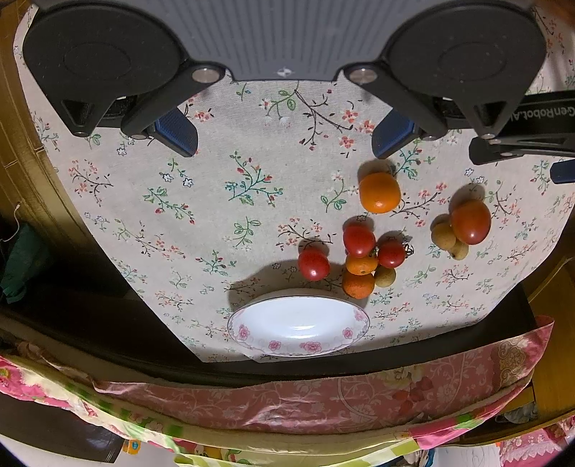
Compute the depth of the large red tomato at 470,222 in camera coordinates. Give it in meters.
0.193 m
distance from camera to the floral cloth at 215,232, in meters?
0.245 m
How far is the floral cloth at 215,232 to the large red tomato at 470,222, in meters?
0.233 m
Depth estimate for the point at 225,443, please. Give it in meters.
0.340 m
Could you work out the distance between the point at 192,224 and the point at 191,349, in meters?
0.319 m
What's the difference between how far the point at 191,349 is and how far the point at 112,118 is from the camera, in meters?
0.358 m
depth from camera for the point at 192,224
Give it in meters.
0.237 m
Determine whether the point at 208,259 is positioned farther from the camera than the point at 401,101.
Yes
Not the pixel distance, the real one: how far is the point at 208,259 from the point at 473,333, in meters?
0.502 m
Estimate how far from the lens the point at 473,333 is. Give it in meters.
0.394 m
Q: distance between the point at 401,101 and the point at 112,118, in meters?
0.094 m
